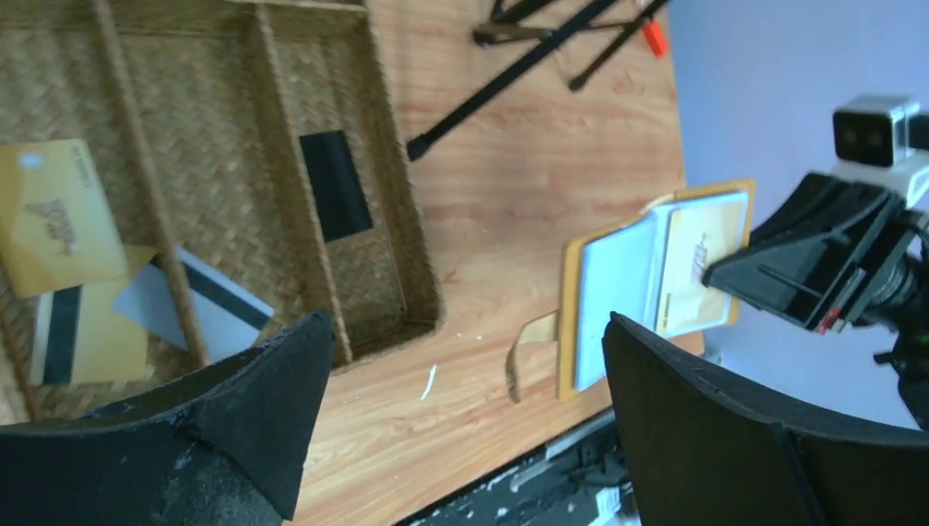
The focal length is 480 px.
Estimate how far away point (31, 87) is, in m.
0.27
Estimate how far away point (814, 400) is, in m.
0.72
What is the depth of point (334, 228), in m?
0.38
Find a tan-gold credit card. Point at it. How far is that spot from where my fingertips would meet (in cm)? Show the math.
Where the fingertips would meet: pixel (468, 323), depth ≈ 14.9 cm
Tan-gold credit card: pixel (59, 236), depth ≈ 27.5 cm
Ahead = object depth - fingertip depth = 27.5 - 14.9 = 12.6 cm
Right of the fingertips ≈ -24.2 cm
Down from the fingertips ≈ -3.6 cm
Straight-line distance = sqrt(ahead^2 + right^2 + down^2) = sqrt(12.6^2 + (-24.2)^2 + (-3.6)^2) = 27.5 cm
